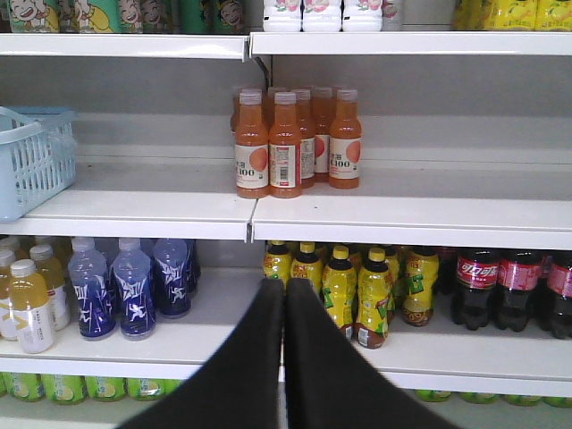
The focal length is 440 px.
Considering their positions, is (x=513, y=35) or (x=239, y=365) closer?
(x=239, y=365)

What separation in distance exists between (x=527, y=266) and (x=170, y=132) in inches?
32.69

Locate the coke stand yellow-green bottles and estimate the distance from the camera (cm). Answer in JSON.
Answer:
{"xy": [374, 299], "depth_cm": 85.2}

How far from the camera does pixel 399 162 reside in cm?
104.4

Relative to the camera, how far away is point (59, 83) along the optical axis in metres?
1.03

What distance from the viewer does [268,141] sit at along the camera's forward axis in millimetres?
833

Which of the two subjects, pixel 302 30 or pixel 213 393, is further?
pixel 302 30

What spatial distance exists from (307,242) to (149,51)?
1.475ft

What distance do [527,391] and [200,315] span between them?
2.189ft

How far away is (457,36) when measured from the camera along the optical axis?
0.62m

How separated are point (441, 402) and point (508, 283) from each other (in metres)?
0.38

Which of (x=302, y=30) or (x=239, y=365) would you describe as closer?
(x=239, y=365)

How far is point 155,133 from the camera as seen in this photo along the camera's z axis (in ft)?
3.48

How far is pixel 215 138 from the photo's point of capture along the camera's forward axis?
3.466 feet

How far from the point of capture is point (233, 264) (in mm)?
1188

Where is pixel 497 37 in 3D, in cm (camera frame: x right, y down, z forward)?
(29.5, -22.8, 61.3)

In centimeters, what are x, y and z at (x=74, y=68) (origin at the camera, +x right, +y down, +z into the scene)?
(-47.7, -30.7, 102.1)

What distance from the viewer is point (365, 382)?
0.07 metres
